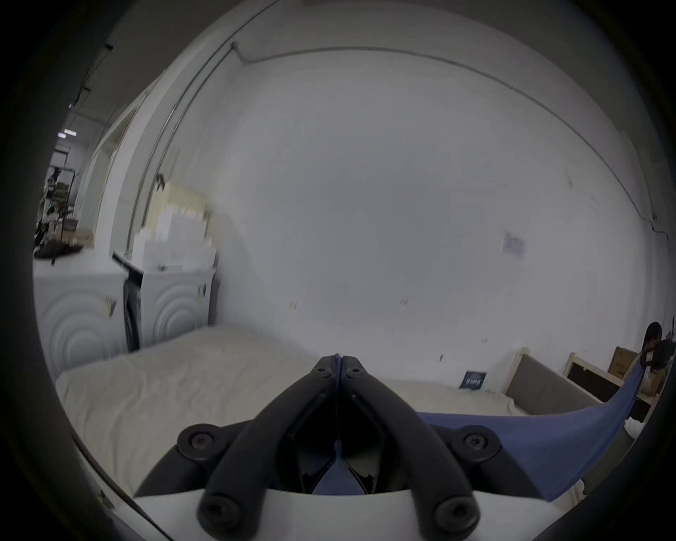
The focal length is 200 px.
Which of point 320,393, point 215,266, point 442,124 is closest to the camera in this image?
point 320,393

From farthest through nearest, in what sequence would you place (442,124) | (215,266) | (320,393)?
1. (215,266)
2. (442,124)
3. (320,393)

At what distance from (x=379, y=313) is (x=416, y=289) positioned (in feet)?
0.834

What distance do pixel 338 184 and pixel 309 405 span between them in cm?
124.5

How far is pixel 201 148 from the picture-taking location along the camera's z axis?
1.401m

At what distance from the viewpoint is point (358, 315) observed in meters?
1.144

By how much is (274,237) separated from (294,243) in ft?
0.500

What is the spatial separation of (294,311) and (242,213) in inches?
31.17

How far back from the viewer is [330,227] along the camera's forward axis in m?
1.175

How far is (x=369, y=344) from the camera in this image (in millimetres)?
1129

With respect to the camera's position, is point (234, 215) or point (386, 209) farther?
point (234, 215)

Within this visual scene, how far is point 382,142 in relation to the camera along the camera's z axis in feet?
3.620

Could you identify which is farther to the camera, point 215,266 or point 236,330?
point 215,266

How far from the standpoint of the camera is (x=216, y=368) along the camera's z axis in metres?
0.718

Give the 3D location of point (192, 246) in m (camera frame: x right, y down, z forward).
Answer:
(-0.892, -0.154, 1.006)

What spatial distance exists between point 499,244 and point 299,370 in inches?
54.54

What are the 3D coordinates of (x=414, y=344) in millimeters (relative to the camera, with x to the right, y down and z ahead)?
(453, 439, 1080)

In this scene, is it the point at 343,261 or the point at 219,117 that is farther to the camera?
the point at 219,117

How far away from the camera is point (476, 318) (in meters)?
1.009

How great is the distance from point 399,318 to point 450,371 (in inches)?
20.29

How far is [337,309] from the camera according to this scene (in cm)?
116.8

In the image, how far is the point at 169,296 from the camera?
83.0 centimetres

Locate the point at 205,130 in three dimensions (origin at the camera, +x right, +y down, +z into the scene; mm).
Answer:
(-1360, -1435, 1401)
